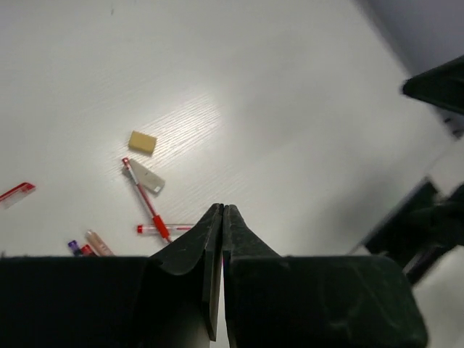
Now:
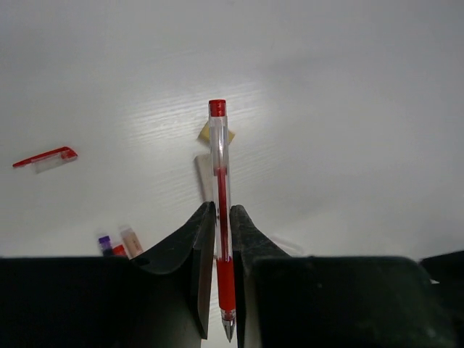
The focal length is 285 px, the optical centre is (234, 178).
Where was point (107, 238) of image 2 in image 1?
[74, 241]
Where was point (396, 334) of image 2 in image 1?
on the gripper
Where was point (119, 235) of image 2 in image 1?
[84, 238]
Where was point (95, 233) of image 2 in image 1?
[63, 240]
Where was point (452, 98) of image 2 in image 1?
[341, 61]
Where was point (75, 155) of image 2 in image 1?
[33, 187]
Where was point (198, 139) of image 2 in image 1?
[129, 150]
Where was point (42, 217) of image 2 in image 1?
[19, 240]
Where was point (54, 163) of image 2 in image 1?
[17, 197]
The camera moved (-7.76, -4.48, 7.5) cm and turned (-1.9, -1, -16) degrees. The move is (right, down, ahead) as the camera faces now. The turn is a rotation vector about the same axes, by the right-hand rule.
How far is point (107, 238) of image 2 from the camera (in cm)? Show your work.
In image 1: (74, 241)
Lens distortion: small
Without the rotation = (74, 241) rotated by (1.9, 1, 16) degrees = (71, 186)
Parallax in y = 186 - 238 = -52 px
Pixels from centre = 186 - 178 = 8 px
Depth = (focal length * move down - pixels from centre * move ahead) / parallax = (285 * (-4.48) - 8 * 7.5) / (-52) = (-1276.8 - 60) / (-52) = -1336.8 / (-52) = 25.7 cm
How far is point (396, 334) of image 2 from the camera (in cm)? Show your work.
In image 1: it moves with the camera, so can't triangulate
Estimated depth: about 2.9 cm
